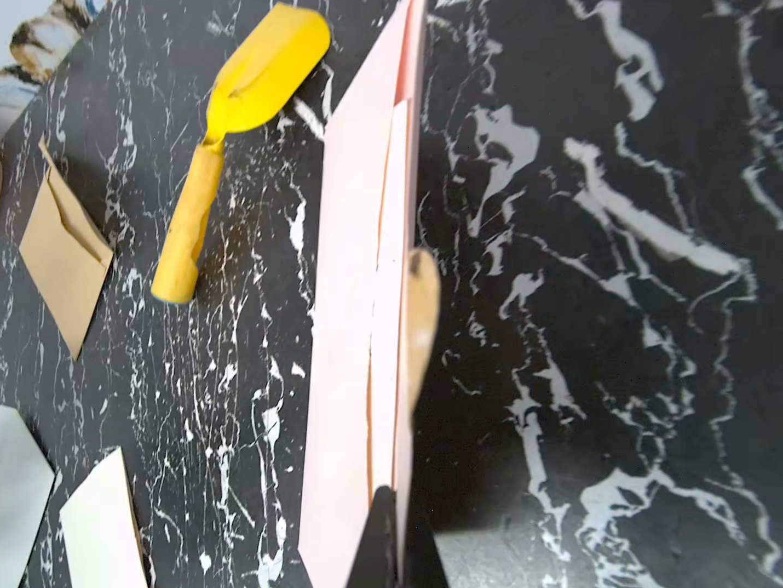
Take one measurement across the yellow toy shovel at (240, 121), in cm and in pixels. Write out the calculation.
True span ≈ 18.7 cm
Edges: (153, 281), (301, 9)
Span in the image = √((301 − 153)² + (281 − 9)²) = 310 px
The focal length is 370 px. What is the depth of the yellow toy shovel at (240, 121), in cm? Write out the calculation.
Distance from the camera = focal length × true span / span in the image = 370 × 18.7 / 310 = 22.3 cm
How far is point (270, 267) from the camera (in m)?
0.231
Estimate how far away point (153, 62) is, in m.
0.334
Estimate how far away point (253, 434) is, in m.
0.223
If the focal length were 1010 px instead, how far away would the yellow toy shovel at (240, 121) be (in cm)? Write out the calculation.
Distance from the camera = focal length × true span / span in the image = 1010 × 18.7 / 310 = 60.9 cm
